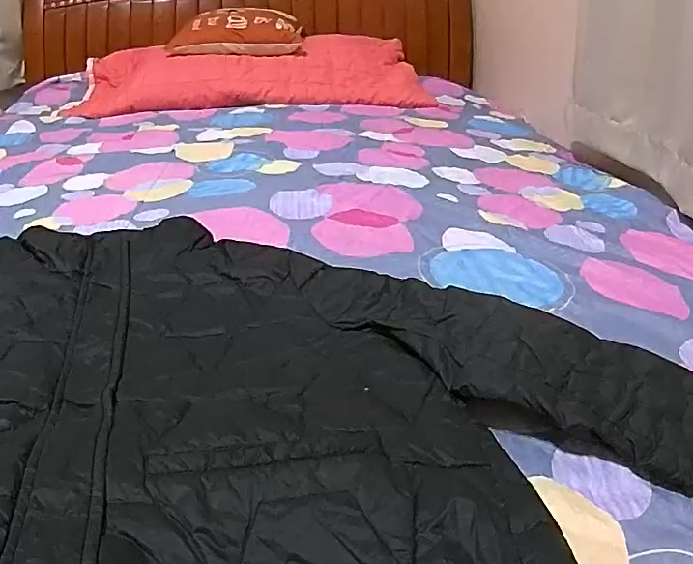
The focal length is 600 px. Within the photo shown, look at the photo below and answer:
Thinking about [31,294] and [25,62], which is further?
[25,62]

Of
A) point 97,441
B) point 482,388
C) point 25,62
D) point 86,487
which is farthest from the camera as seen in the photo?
point 25,62

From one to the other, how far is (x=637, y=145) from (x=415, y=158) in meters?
0.392

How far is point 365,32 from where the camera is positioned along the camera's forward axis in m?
1.808

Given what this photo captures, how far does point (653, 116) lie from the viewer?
0.872m

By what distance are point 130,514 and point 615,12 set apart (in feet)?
3.473

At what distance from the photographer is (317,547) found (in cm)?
27.5

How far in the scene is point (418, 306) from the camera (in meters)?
0.478

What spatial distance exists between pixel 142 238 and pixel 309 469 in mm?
353

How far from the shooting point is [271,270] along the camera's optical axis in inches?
21.11

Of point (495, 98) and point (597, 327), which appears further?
point (495, 98)

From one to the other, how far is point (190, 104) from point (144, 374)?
114.9 centimetres

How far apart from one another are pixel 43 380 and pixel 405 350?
26.8 centimetres

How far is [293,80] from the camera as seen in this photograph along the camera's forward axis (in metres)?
1.439

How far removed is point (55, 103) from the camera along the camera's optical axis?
4.986 ft

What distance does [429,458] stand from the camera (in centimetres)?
32.8

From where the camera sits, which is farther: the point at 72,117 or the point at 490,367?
the point at 72,117

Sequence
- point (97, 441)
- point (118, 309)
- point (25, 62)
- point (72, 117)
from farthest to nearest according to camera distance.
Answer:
point (25, 62)
point (72, 117)
point (118, 309)
point (97, 441)

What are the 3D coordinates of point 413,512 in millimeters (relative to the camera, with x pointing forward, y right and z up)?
(292, 37, -118)

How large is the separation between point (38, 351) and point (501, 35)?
1587mm

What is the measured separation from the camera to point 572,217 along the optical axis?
2.609 ft

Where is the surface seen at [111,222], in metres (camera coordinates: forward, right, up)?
(0.702, -0.288, 0.083)

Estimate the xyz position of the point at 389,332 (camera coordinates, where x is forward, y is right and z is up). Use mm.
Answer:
(451, 33, -38)
